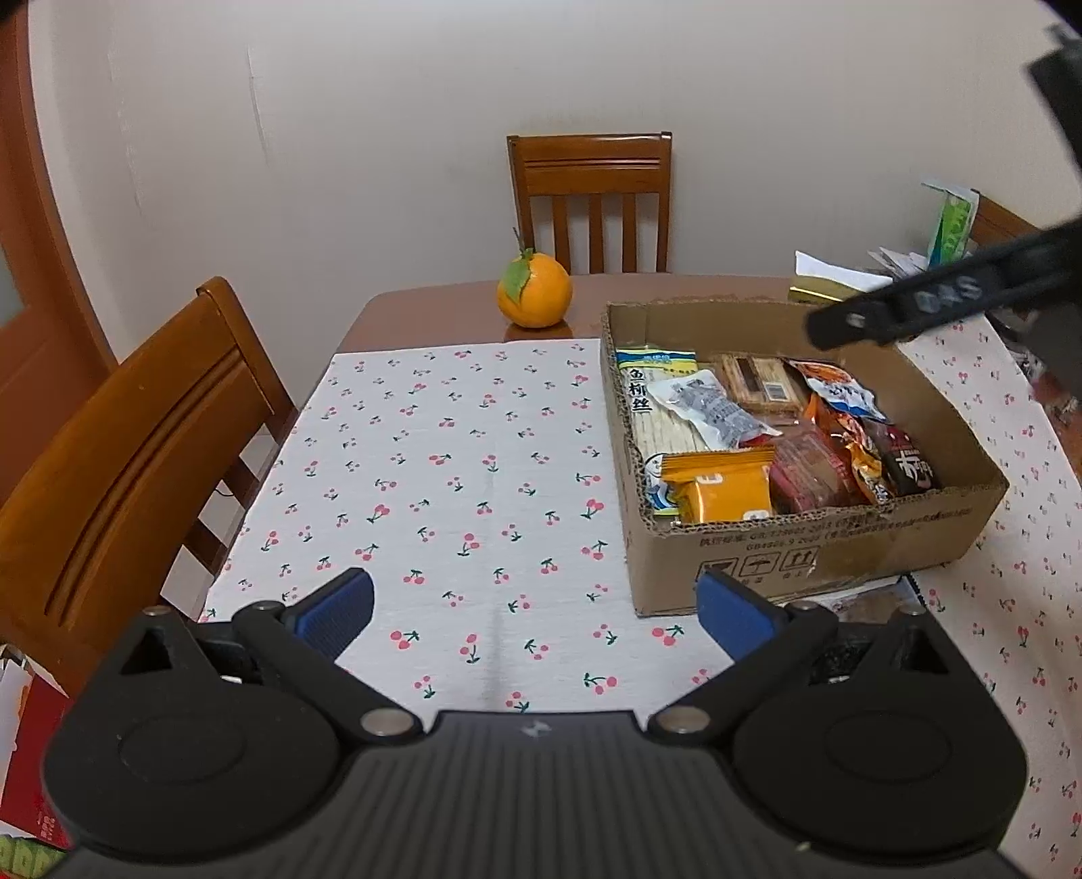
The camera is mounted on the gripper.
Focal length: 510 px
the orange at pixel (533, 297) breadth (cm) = 7.5
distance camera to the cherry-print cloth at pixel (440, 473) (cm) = 36.8
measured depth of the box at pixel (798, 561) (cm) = 23.5
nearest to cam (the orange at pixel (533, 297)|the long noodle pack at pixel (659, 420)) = long noodle pack
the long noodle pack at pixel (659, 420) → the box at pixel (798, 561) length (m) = 0.146
